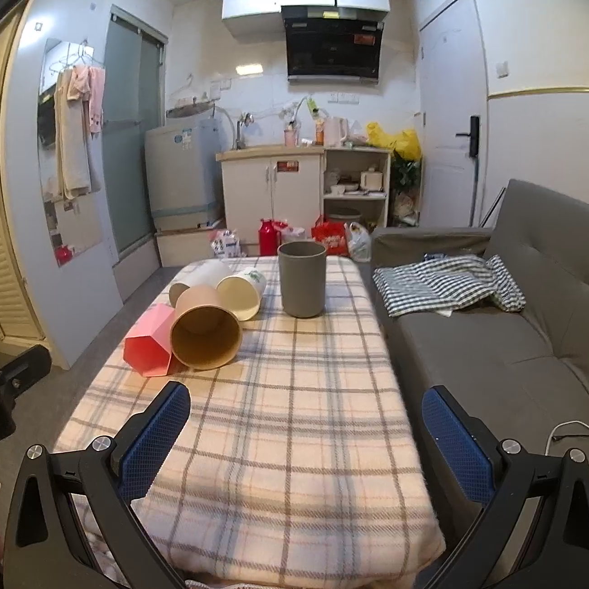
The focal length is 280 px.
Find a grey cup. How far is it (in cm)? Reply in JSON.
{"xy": [302, 279], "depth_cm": 39.1}
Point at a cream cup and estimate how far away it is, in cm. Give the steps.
Position in the image: (241, 292)
Edges: (229, 275), (260, 307)
Span in the image = sqrt((260 - 229)^2 + (307 - 275)^2) = 45 px
Actual span ≈ 6.6 cm
Depth = focal length * actual span / span in the image = 280 * 6.6 / 45 = 41.1 cm
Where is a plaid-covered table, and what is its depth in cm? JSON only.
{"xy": [289, 431], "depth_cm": 25.4}
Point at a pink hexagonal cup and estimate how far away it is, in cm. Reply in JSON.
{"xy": [149, 340], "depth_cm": 28.9}
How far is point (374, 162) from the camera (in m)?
1.91
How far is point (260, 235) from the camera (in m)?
1.68
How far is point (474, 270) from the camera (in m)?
0.89
